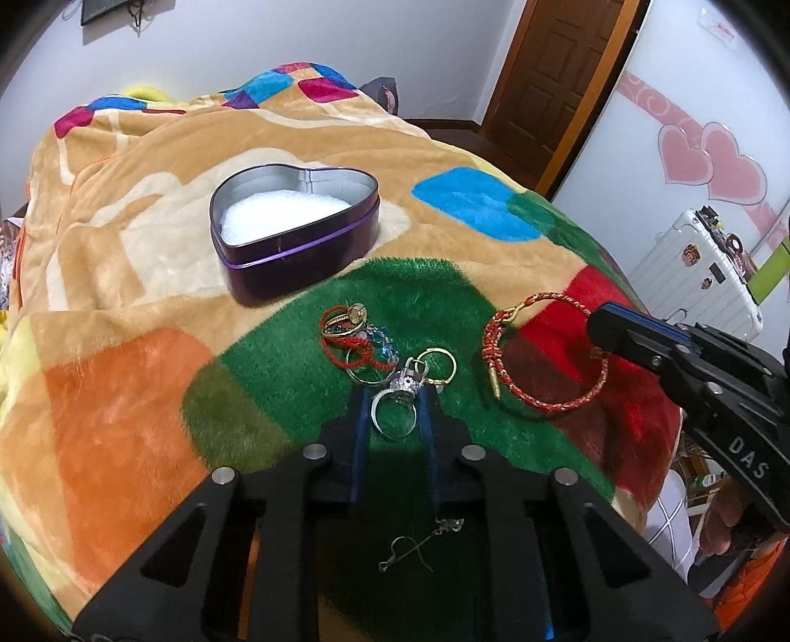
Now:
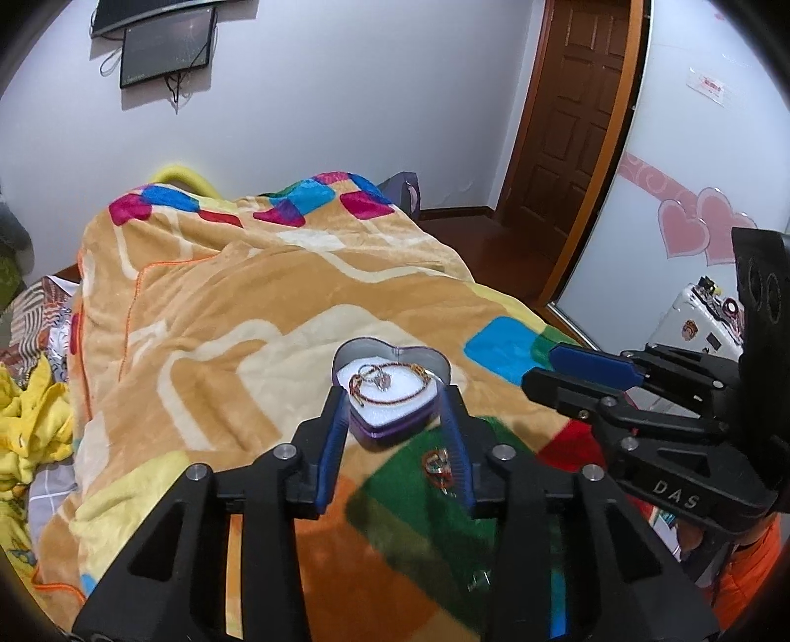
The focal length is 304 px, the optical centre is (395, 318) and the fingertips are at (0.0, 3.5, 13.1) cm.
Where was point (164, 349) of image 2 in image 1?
[66, 228]
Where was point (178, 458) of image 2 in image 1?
[25, 321]
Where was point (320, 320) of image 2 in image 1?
[230, 164]
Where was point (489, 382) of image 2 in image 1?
[443, 226]
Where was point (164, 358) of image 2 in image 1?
[62, 234]
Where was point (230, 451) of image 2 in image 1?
[79, 310]
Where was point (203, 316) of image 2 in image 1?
[109, 184]
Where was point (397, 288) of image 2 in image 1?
[334, 134]
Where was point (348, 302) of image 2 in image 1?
[268, 145]
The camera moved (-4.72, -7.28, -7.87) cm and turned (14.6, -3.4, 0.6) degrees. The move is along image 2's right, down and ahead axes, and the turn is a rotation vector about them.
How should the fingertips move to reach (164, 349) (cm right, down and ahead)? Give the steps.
Match in image 1: (66, 228)
Lens distortion: too large to triangulate
Estimated depth ≈ 24.6 cm
Right of the camera ≈ -24.0 cm
Down from the camera ≈ 3.2 cm
Offset = (right, down, depth) - fingertips = (-24.0, 3.2, 24.6) - (0.0, 3.5, 13.1) = (-24.0, -0.3, 11.5) cm
Between the fingers? no
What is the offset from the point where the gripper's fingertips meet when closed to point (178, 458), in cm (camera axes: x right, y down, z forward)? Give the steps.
Match in image 1: (25, 321)
Lens distortion: too large to triangulate
Estimated depth ≈ 15.0 cm
Right of the camera ≈ -14.7 cm
Down from the camera ≈ 9.4 cm
Offset = (right, down, depth) - fingertips = (-14.7, 9.4, 15.0) - (0.0, 3.5, 13.1) = (-14.7, 5.9, 1.9) cm
Between the fingers? no
